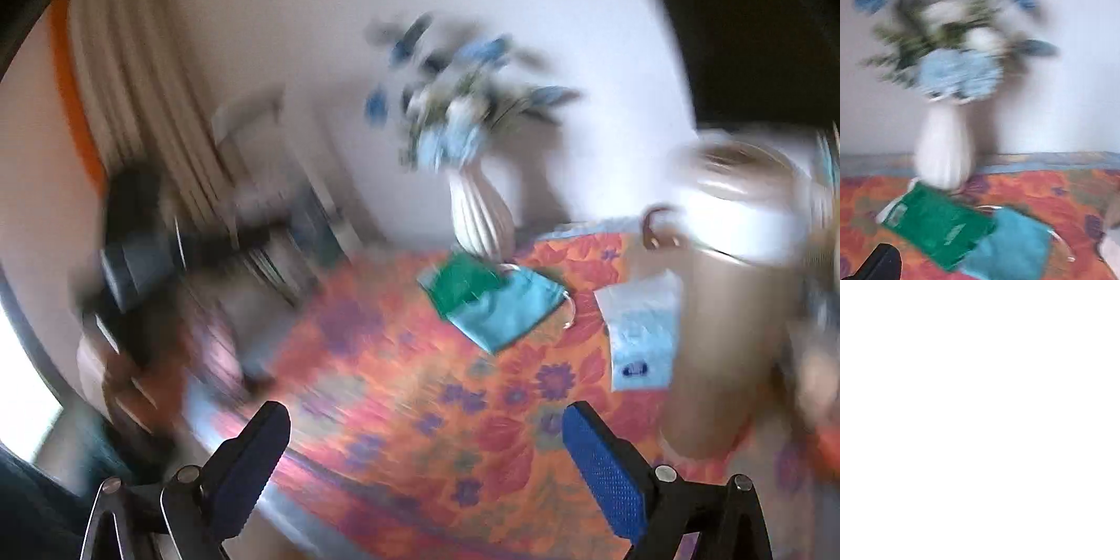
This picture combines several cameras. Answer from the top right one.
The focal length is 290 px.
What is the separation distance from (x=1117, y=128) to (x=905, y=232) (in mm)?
490

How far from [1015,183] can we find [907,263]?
23.0 cm

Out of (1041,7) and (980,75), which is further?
(1041,7)

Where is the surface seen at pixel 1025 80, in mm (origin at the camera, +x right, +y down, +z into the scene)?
(79, -106, 496)

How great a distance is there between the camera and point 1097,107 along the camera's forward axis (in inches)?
21.59

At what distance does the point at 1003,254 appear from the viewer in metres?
0.337

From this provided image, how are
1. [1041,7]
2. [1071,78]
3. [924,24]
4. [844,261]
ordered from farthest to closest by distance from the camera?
[1071,78]
[1041,7]
[924,24]
[844,261]

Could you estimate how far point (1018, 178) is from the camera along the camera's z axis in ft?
1.593

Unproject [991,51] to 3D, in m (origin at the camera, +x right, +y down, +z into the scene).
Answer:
(0.011, -0.110, 0.341)

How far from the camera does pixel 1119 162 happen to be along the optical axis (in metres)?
0.581

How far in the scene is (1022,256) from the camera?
338 millimetres

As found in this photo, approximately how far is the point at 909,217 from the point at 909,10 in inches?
11.69

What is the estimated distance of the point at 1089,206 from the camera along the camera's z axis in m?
0.443

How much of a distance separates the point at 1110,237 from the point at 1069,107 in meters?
0.285

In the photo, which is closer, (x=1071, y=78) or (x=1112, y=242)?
(x=1112, y=242)

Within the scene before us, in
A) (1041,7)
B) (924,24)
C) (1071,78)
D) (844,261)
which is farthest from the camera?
(1071,78)

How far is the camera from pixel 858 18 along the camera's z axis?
39.5 cm

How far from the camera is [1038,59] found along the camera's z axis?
47.9 cm

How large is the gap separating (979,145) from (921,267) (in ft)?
0.935

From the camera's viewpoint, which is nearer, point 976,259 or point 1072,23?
point 976,259

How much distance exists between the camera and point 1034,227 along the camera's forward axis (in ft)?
1.252

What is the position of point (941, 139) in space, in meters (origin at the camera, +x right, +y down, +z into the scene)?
(-0.053, -0.001, 0.383)

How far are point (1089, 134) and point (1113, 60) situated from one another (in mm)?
167
